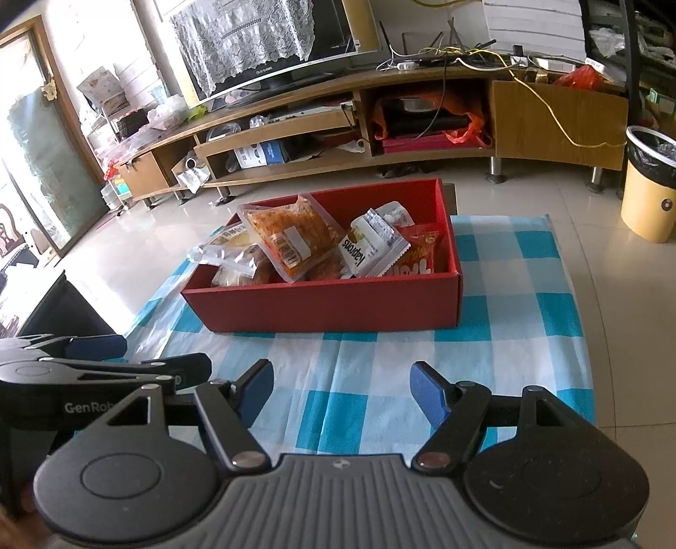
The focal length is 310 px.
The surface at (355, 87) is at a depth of 31in.
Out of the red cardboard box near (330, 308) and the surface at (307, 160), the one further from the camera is the surface at (307, 160).
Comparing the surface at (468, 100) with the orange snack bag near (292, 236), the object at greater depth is the surface at (468, 100).
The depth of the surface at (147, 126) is 46in.
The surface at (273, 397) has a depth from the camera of 11in.
